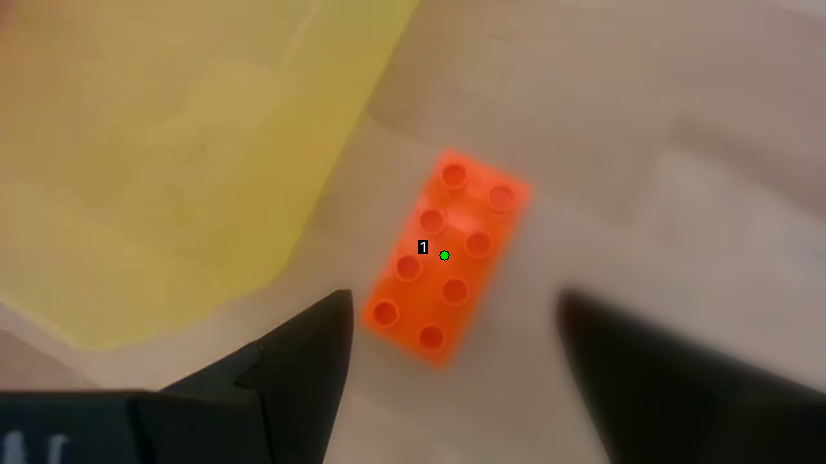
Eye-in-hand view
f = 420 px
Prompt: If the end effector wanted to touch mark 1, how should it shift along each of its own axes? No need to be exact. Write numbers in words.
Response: left by zero centimetres, up by one centimetre and forward by two centimetres

